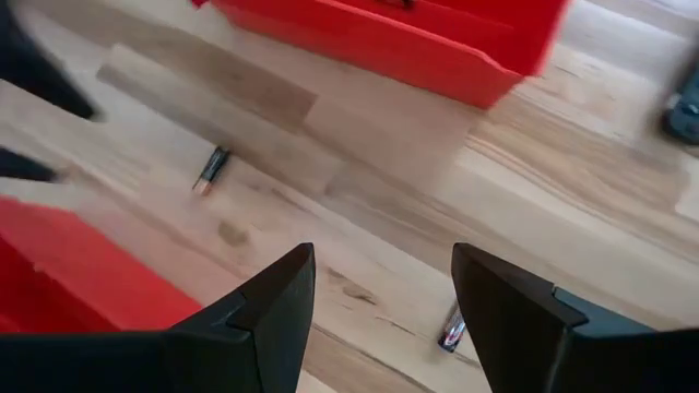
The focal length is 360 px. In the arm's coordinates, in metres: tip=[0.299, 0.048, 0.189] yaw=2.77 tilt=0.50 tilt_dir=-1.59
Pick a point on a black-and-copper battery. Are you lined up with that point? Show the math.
Black-and-copper battery: at (220, 157)
Where the gripper would land: (412, 244)
Error right in the picture ≈ -0.176 m
Error up in the picture ≈ 0.079 m
Picture right, in the arm's axes = (cos(yaw), sin(yaw)) = (cos(2.77), sin(2.77)) = (-0.932, 0.363)
Picture up, in the arm's axes = (-sin(yaw), cos(yaw)) = (-0.363, -0.932)
Move = error right × picture right + error up × picture up = -0.176 × (-0.932, 0.363) + 0.079 × (-0.363, -0.932) = (0.135, -0.138) m
Target = tip + move = (0.299, 0.048) + (0.135, -0.138) = (0.434, -0.090) m
Length of the move = √(0.135² + (-0.138)²) = 0.193 m
Lined up (within 0.02 m)? 0.193 ≥ 0.02, so no
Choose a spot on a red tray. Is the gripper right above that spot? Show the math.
Red tray: at (460, 47)
Where the gripper would land: (412, 244)
Error right in the picture ≈ 0.034 m
Error up in the picture ≈ 0.119 m
Picture right, in the arm's axes = (cos(yaw), sin(yaw)) = (cos(2.77), sin(2.77)) = (-0.932, 0.363)
Picture up, in the arm's axes = (-sin(yaw), cos(yaw)) = (-0.363, -0.932)
Move = error right × picture right + error up × picture up = 0.034 × (-0.932, 0.363) + 0.119 × (-0.363, -0.932) = (-0.075, -0.099) m
Target = tip + move = (0.299, 0.048) + (-0.075, -0.099) = (0.224, -0.051) m
Length of the move = √((-0.075)² + (-0.099)²) = 0.124 m
Lined up (within 0.02 m)? 0.124 ≥ 0.02, so no
